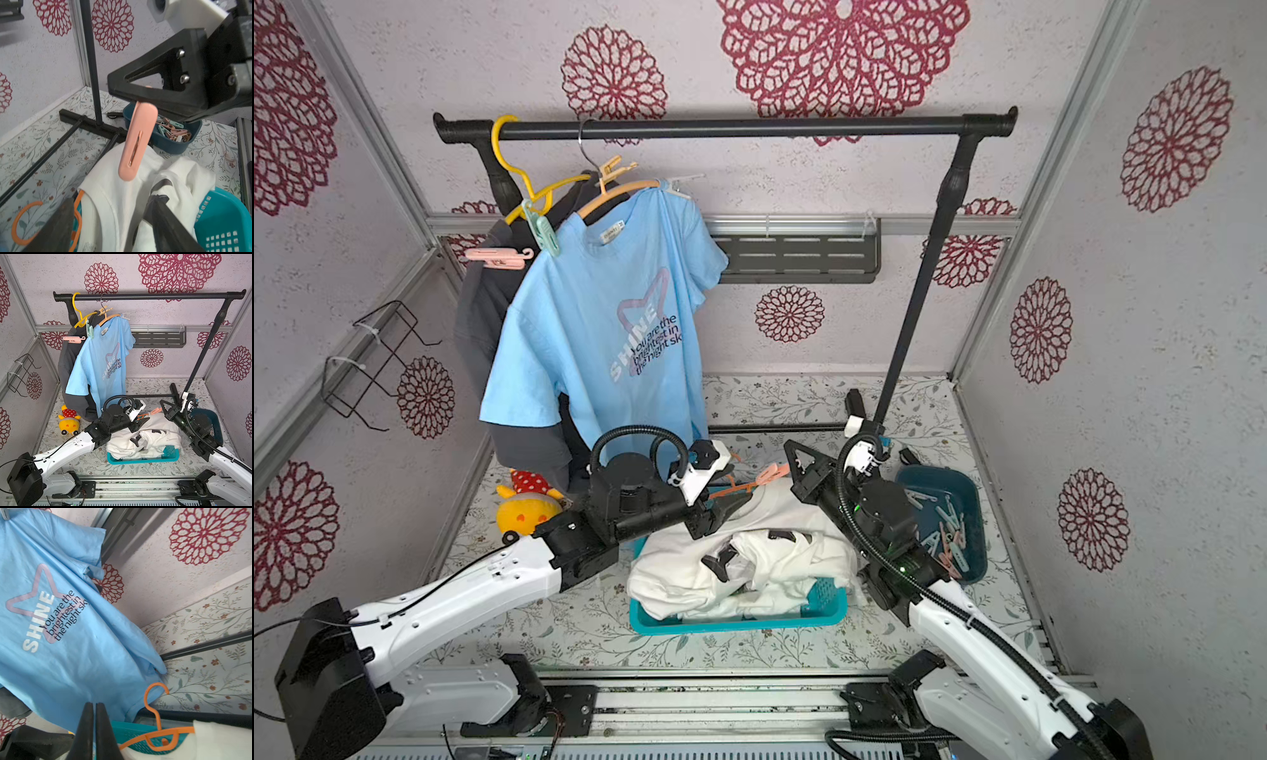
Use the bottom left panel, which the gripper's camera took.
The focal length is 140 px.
Which one's nearer, the spot at pixel 106,595 or the spot at pixel 50,606?
The spot at pixel 50,606.

Distance between the spot at pixel 139,744 and the spot at pixel 134,585 please
About 49.2 cm.

What is the distance between the spot at pixel 106,595 and the spot at pixel 16,544, measured point to point?
About 41.0 cm.

Tell me the distance from the camera to the spot at pixel 132,684.
About 42.4 cm.

I'd like the distance from the camera to the spot at pixel 134,585.
About 59.6 cm.

What is the direct line distance between the spot at pixel 132,684 and the spot at pixel 50,606?
About 30.5 cm.

The spot at pixel 139,744: more than 10 cm from the lens or not? True or false?
True.

